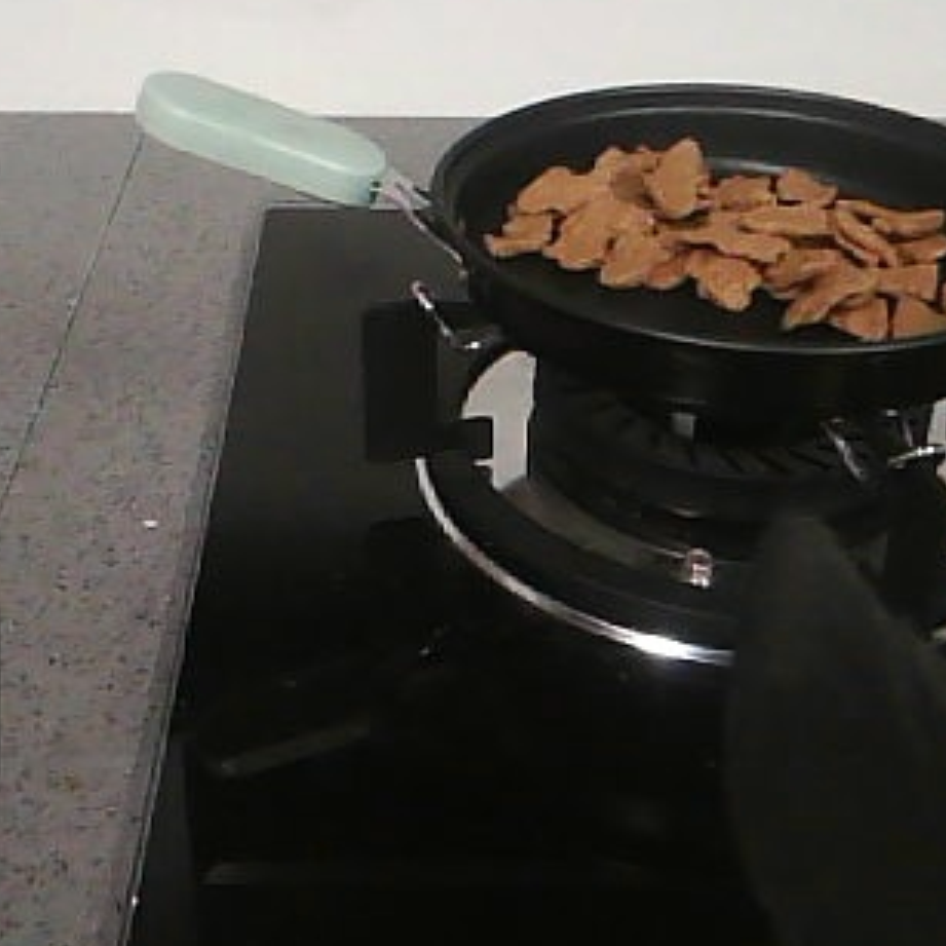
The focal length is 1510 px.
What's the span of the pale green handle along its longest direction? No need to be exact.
6 cm.
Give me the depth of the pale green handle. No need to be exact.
37 cm.
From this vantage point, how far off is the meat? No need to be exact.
41 cm.
